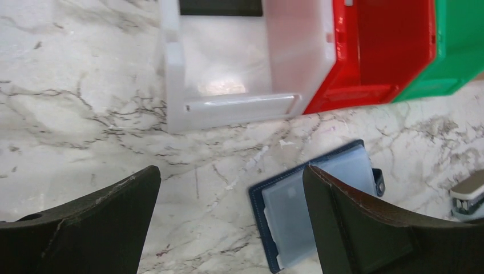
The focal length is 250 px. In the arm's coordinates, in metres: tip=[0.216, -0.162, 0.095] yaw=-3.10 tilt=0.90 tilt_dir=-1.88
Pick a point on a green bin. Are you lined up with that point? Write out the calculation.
Green bin: at (456, 65)
Going straight down, the gripper lands at: (199, 157)
Error right in the picture ≈ 0.285 m
Error up in the picture ≈ 0.098 m
Picture right, in the arm's axes = (cos(yaw), sin(yaw)) = (cos(-3.10), sin(-3.10)) = (-0.999, -0.042)
Picture up, in the arm's axes = (-sin(yaw), cos(yaw)) = (0.042, -0.999)
Move = error right × picture right + error up × picture up = 0.285 × (-0.999, -0.042) + 0.098 × (0.042, -0.999) = (-0.281, -0.110) m
Target = tip + move = (0.216, -0.162) + (-0.281, -0.110) = (-0.065, -0.272) m
Distance to move = √((-0.281)² + (-0.110)²) = 0.302 m
Lined up (within 0.02 m)? 0.302 ≥ 0.02, so no
